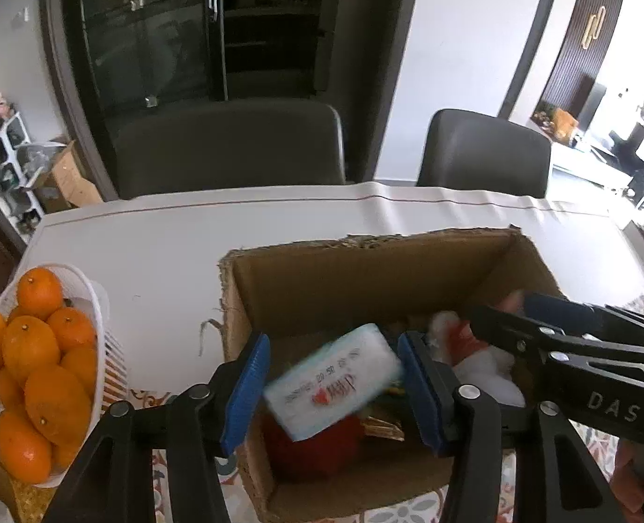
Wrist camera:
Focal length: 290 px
Of the surface at <459, 217> and the surface at <231, 463>, which sits deeper in the scene? Answer in a sentence.
=> The surface at <459, 217> is the more distant one.
Of the surface at <474, 403> and the surface at <385, 51>, which sits deeper in the scene? Answer in a sentence.
=> The surface at <385, 51> is the more distant one.
Of the surface at <506, 388> and the surface at <458, 263>, which sits deeper in the scene? Answer in a sentence.
=> The surface at <458, 263> is the more distant one.
What's the length of the vector from the surface at <458, 263> to the surface at <506, 388>? (Unit: centimetres) Tell me briefly.
=> Just about 10.8 centimetres.
Please determine how far apart the surface at <231, 463> and the surface at <385, 51> are. (Unit: centimetres) Answer in a sentence.
=> It's about 133.1 centimetres.
the depth at the surface at <521, 275>? (Unit: centimetres) Answer in a sentence.
=> The surface at <521, 275> sits about 20.4 centimetres away.
The surface at <474, 403> and the surface at <521, 275>: distance? (Unit: centimetres) Answer in a sentence.
=> The distance is about 19.2 centimetres.
